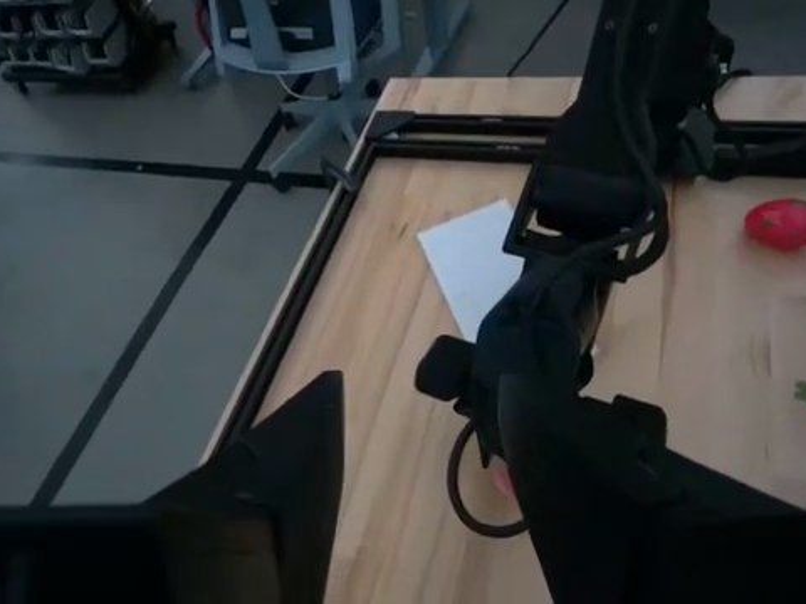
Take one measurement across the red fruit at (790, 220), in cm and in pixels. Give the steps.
Physical size ~ 5.2 cm
Edges: (786, 199), (796, 248)
Apparent size = sqrt((796 - 786)**2 + (248 - 199)**2) = 50 px
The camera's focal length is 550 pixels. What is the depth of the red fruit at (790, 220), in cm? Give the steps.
Distance = focal length * physical size / apparent size = 550 * 5.2 / 50 = 57.2 cm
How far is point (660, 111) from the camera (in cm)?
58.9
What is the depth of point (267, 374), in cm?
60.5
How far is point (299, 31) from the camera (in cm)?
156.7
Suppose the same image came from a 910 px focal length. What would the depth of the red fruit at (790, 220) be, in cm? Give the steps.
Distance = focal length * physical size / apparent size = 910 * 5.2 / 50 = 94.6 cm
